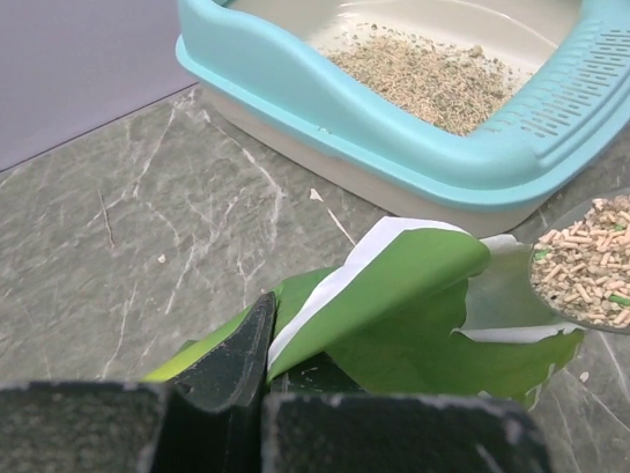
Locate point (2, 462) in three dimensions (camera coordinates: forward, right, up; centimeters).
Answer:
(2.9, -2.1, -1.5)

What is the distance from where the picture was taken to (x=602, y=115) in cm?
36.3

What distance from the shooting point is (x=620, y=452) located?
1.023 feet

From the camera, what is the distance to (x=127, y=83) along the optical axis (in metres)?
0.640

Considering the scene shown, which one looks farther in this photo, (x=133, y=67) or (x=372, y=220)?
(x=133, y=67)

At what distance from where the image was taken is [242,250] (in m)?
0.466

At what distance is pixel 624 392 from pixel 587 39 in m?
0.305

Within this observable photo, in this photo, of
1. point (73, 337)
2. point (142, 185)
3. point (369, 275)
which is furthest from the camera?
point (142, 185)

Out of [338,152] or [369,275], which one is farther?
[338,152]

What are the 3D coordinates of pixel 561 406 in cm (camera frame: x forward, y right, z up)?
(33.4, 18.2, -12.6)

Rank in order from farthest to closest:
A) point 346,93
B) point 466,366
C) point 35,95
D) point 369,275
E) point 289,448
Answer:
point 35,95 > point 346,93 > point 466,366 > point 369,275 > point 289,448

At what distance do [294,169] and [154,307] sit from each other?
217 mm

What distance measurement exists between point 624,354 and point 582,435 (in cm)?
7.5

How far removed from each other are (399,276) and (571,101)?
1.144 feet

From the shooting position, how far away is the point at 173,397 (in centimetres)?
3.8

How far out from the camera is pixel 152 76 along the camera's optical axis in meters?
0.650

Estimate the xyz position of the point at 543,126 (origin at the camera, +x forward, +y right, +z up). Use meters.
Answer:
(0.358, 0.177, 0.085)

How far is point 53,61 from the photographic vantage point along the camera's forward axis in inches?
22.60

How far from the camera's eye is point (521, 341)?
15.4 cm

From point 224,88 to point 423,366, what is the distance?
405 mm

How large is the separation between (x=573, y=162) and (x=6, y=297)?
1.848 feet

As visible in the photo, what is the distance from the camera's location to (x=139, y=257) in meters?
0.482

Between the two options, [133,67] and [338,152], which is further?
[133,67]
